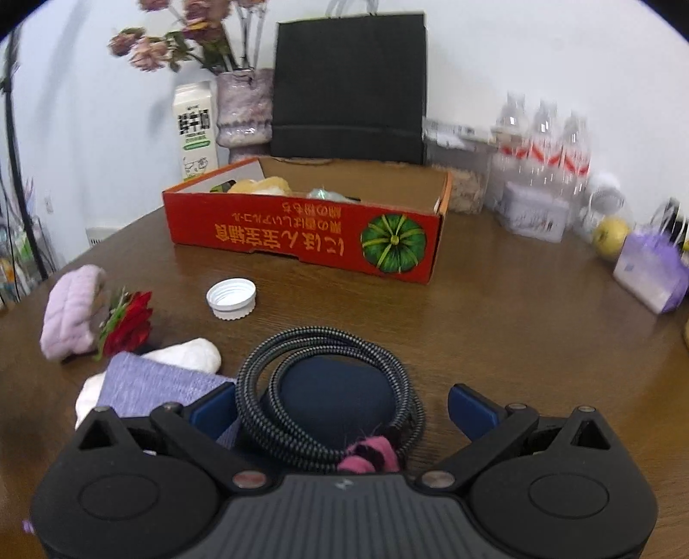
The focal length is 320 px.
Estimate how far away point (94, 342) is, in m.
0.196
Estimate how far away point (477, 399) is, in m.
0.107
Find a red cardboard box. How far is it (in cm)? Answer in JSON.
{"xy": [302, 232], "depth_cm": 29.8}
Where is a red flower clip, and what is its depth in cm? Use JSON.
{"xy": [127, 323], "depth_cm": 18.2}
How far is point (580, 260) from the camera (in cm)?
36.3
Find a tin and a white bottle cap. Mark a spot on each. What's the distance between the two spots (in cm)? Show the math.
Tin: pixel (534, 211), depth ≈ 40.0 cm
White bottle cap: pixel (231, 298), depth ≈ 24.2 cm
Gap across the image ≈ 39.5 cm
Depth gap = 40.0 − 24.2 = 15.8 cm
Total distance = √(gap across the image² + depth gap²) = √(39.5² + 15.8²) = 42.5 cm
